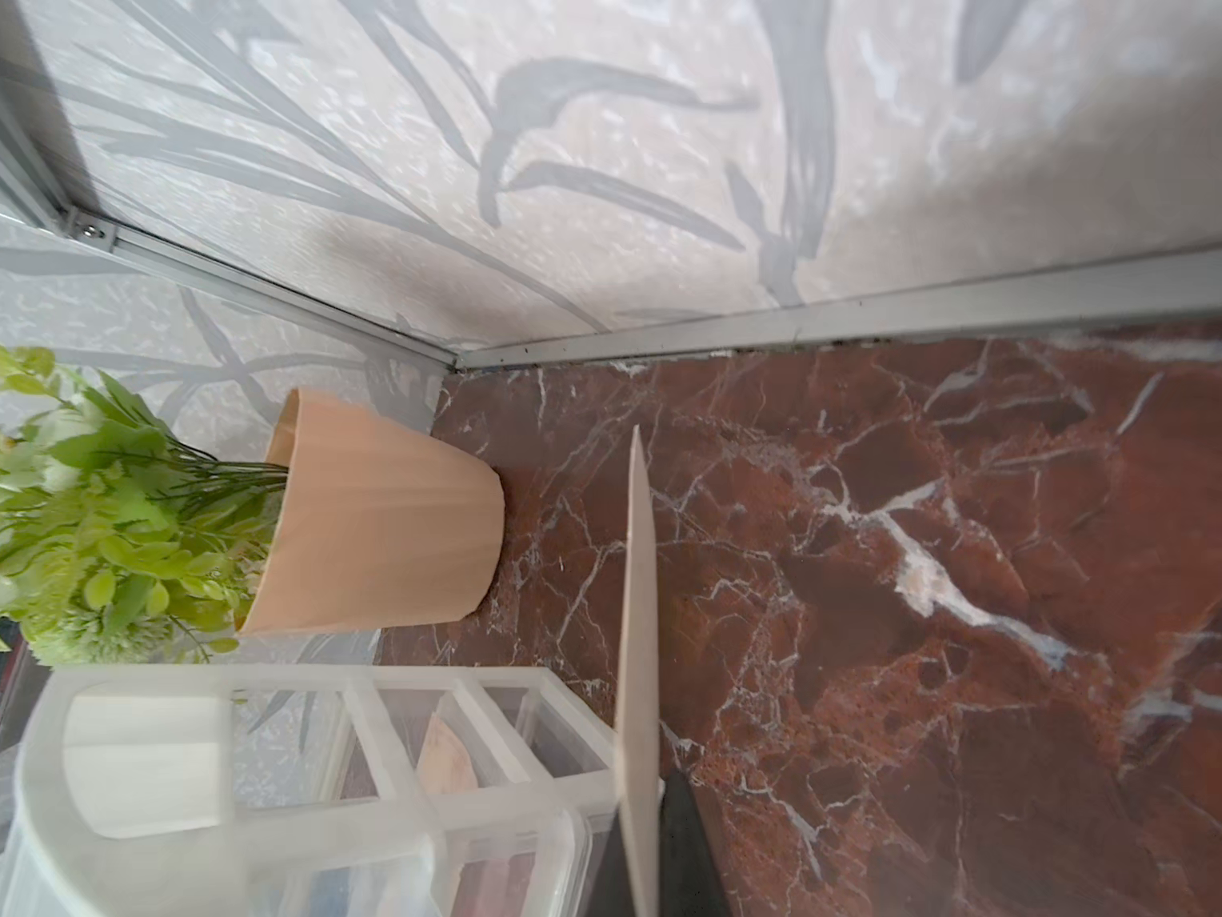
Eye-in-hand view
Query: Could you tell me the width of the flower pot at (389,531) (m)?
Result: 0.174 m
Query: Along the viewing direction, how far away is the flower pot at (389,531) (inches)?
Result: 17.0 in
